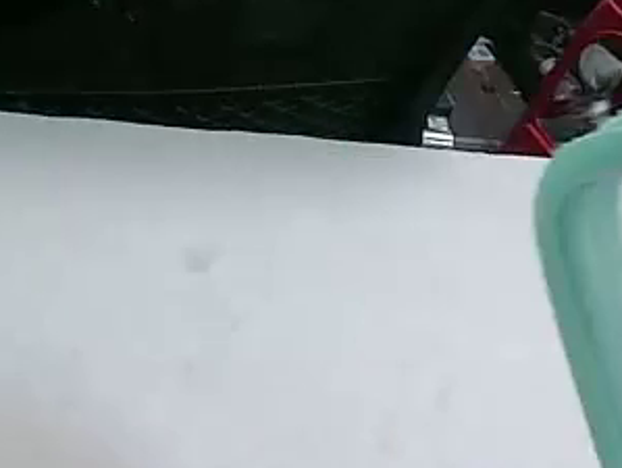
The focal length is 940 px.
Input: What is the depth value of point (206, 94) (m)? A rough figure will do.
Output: 0.68 m
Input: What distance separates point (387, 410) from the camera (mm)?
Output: 386 mm
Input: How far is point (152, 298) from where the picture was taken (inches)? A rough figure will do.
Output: 16 in
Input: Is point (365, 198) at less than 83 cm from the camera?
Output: yes
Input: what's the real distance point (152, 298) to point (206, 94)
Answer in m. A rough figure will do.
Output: 0.31 m
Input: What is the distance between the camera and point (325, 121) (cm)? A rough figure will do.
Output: 75 cm
